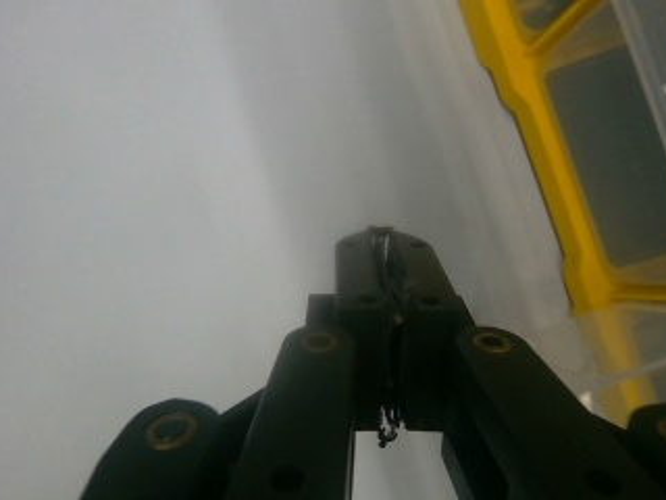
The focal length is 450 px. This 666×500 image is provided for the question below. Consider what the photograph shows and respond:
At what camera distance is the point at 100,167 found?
8.61 inches

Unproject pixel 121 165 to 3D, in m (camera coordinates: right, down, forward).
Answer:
(-0.103, -0.041, 0.220)

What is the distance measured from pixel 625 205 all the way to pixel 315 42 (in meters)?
0.165

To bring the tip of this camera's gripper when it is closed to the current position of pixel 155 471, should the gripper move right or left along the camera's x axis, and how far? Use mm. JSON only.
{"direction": "left", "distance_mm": 30}

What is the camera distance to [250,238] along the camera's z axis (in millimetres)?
224

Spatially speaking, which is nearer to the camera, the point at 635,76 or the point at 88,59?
the point at 635,76

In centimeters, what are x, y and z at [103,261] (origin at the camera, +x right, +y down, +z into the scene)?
(-11.0, 0.5, 21.6)

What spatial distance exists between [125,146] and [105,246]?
50 millimetres

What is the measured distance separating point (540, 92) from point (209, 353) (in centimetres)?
20.2

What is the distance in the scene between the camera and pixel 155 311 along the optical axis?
217 millimetres

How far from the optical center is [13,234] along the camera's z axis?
8.38 inches

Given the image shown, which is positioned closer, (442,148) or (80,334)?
(80,334)

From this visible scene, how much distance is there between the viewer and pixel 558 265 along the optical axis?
23.8cm

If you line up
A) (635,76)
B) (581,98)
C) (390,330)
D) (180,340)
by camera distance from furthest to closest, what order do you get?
(180,340)
(581,98)
(635,76)
(390,330)

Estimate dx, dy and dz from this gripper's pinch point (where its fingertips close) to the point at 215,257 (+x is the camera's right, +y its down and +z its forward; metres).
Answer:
(-0.067, -0.003, 0.109)

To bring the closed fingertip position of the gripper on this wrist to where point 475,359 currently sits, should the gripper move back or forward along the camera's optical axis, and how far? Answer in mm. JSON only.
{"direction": "back", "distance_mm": 44}

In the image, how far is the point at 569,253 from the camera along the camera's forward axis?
22.2 cm

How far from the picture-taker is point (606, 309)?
210 mm

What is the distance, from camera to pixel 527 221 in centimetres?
23.7

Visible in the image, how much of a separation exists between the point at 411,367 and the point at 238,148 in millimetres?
174

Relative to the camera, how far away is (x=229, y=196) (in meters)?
0.224

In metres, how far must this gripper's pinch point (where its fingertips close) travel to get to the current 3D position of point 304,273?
0.115

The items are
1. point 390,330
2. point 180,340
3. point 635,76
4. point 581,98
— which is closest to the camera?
point 390,330

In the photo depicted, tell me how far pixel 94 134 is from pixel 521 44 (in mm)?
211

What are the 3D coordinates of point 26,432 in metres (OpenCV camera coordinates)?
(-0.142, 0.084, 0.208)

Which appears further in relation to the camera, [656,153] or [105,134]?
[105,134]

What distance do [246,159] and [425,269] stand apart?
156 millimetres
